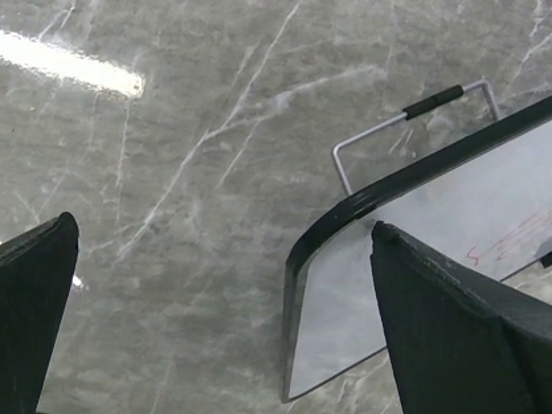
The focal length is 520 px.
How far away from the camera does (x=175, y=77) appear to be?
365mm

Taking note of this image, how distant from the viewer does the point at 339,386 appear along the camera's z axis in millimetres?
430

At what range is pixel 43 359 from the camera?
12.6cm

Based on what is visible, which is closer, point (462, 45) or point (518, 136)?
point (518, 136)

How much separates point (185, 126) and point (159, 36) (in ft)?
0.22

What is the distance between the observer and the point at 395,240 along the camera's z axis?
0.430ft

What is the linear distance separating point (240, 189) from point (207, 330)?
0.11 metres

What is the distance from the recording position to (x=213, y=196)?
383 millimetres

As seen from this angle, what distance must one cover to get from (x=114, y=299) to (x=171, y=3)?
21.7 centimetres

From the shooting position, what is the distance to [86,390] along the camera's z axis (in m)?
0.37

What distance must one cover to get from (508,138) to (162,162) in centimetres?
26.5

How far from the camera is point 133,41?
0.35 m

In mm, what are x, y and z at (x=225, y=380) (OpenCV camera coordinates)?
(-39, 131, 401)

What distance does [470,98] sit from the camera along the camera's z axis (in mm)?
441

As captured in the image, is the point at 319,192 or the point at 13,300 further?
the point at 319,192

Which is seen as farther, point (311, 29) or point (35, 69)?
point (311, 29)

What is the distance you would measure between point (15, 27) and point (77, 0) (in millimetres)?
45

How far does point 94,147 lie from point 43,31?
8.6 centimetres

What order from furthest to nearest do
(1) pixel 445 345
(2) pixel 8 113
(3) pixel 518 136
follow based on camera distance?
1. (2) pixel 8 113
2. (3) pixel 518 136
3. (1) pixel 445 345

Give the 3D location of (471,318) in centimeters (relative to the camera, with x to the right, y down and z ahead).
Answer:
(3.2, 1.8, 8.7)

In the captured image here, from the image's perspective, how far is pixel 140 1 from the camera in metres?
0.35

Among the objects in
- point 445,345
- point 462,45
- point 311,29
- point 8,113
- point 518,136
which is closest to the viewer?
point 445,345

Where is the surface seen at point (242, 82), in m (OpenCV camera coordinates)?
(-0.025, -0.093, 0.380)
